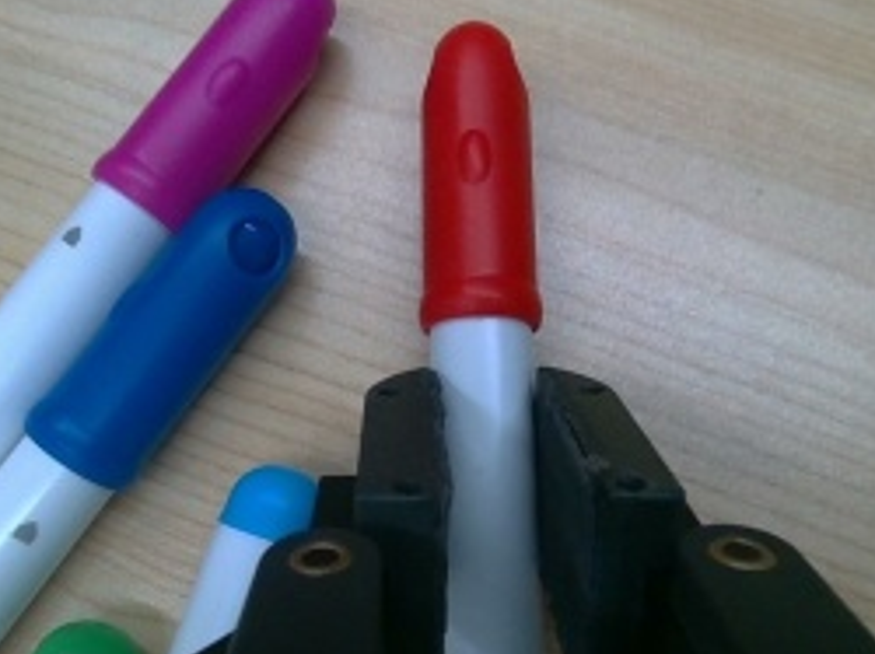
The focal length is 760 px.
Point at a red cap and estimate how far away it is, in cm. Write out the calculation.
Location: (477, 187)
Edges: (425, 176), (530, 176)
Size in the image = 530 - 425 = 105 px
Real size ~ 1.3 cm
Distance from the camera = focal length * real size / size in the image = 760 * 1.3 / 105 = 9.4 cm
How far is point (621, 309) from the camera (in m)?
0.119
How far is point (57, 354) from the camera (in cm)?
11.0
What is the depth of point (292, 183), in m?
0.126
